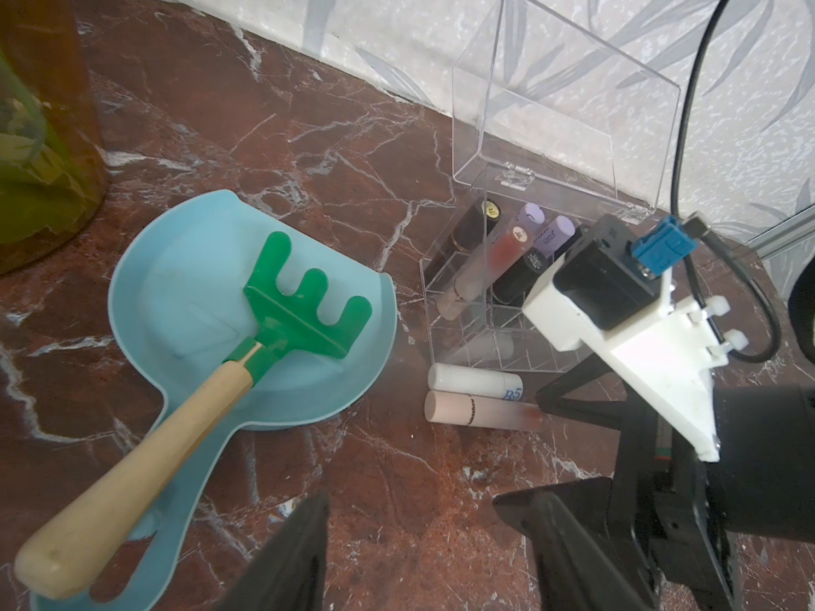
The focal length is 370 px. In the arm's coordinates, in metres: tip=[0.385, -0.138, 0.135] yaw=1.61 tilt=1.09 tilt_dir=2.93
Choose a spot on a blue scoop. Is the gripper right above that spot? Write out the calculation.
Blue scoop: at (161, 274)
Where the gripper would land: (325, 533)
Gap right in the picture: about -0.110 m
Gap up in the picture: about 0.117 m
Picture right, in the arm's axes = (cos(yaw), sin(yaw)) = (cos(1.61), sin(1.61)) = (-0.039, 0.999)
Picture up, in the arm's axes = (-sin(yaw), cos(yaw)) = (-0.999, -0.039)
Move = gap right * picture right + gap up * picture up = -0.110 * (-0.039, 0.999) + 0.117 * (-0.999, -0.039) = (-0.113, -0.114) m
Target = tip + move = (0.385, -0.138) + (-0.113, -0.114) = (0.272, -0.252) m
Length of the move = sqrt((-0.113)^2 + (-0.114)^2) = 0.161 m
Lined up (within 0.02 m)? 0.161 >= 0.02, so no
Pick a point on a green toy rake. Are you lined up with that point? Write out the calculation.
Green toy rake: at (303, 315)
Where the gripper would land: (325, 533)
Gap right in the picture: about -0.032 m
Gap up in the picture: about 0.104 m
Picture right, in the arm's axes = (cos(yaw), sin(yaw)) = (cos(1.61), sin(1.61)) = (-0.039, 0.999)
Picture up, in the arm's axes = (-sin(yaw), cos(yaw)) = (-0.999, -0.039)
Move = gap right * picture right + gap up * picture up = -0.032 * (-0.039, 0.999) + 0.104 * (-0.999, -0.039) = (-0.103, -0.036) m
Target = tip + move = (0.385, -0.138) + (-0.103, -0.036) = (0.282, -0.174) m
Length of the move = sqrt((-0.103)^2 + (-0.036)^2) = 0.109 m
Lined up (within 0.02 m)? 0.109 >= 0.02, so no
